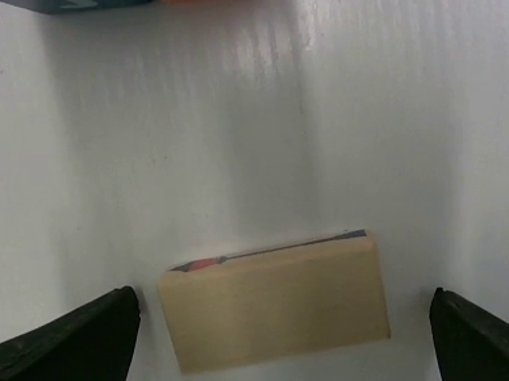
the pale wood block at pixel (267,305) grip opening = 1.2 in
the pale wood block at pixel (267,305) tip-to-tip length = 2.3 in
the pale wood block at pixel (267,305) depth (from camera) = 5.5 in
